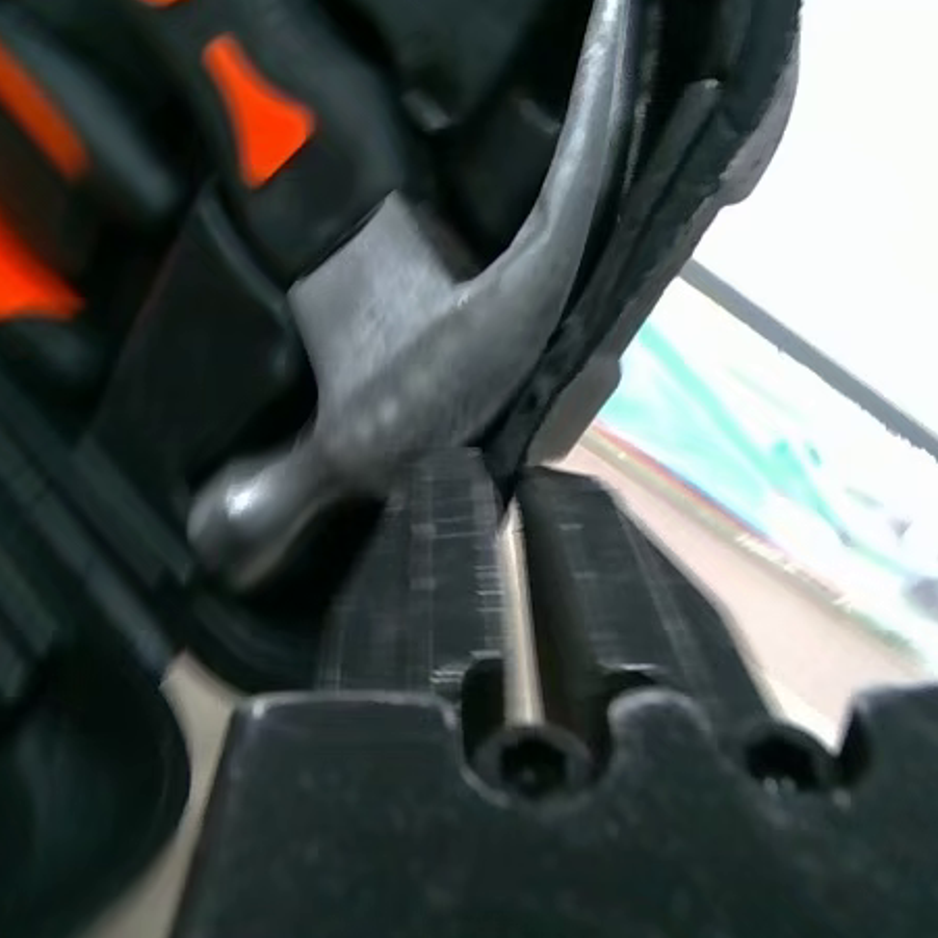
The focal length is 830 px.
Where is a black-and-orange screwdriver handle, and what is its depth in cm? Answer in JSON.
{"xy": [300, 129], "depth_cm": 14.0}
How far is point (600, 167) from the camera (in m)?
0.111
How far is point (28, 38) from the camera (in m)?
0.154
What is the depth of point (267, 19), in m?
0.140
